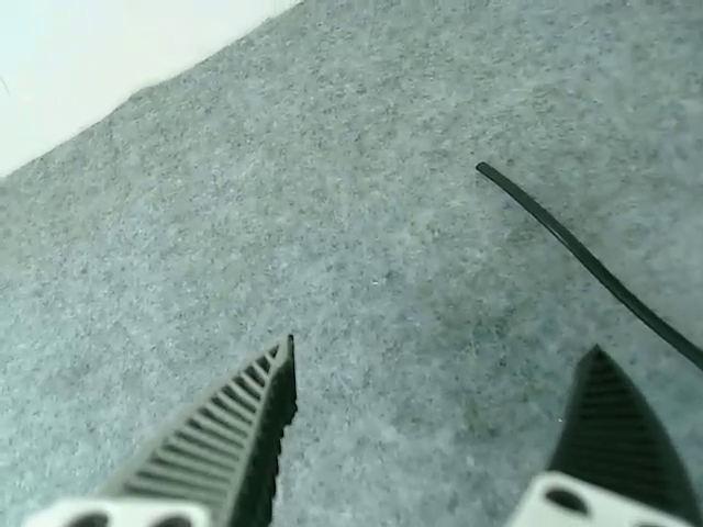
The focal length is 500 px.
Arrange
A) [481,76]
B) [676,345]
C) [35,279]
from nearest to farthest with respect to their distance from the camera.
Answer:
[676,345]
[481,76]
[35,279]

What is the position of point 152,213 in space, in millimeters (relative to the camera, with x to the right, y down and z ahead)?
(-95, -22, 253)

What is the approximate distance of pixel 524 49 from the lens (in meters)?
0.213

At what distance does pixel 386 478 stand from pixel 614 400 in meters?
0.102

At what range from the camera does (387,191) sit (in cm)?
21.1

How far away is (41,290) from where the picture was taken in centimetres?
25.7

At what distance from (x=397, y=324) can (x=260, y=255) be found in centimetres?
7.1

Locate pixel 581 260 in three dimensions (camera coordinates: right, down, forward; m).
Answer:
(0.085, 0.001, 0.176)

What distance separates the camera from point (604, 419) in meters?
0.084

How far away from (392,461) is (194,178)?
16.4 centimetres

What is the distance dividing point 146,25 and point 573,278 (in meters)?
0.250

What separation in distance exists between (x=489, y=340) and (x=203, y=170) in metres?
0.161

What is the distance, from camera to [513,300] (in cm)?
17.9

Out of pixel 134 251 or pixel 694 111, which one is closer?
pixel 694 111

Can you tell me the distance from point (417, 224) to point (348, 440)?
0.087 m

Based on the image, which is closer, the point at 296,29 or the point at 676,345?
the point at 676,345

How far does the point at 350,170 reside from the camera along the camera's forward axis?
22.2 cm

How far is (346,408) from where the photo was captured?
7.24 inches

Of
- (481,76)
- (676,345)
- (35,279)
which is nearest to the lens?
(676,345)

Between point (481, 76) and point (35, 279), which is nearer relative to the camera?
point (481, 76)

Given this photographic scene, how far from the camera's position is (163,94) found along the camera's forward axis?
0.285m

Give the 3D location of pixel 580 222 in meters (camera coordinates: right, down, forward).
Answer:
(0.087, -0.013, 0.180)

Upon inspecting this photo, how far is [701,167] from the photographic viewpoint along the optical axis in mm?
176
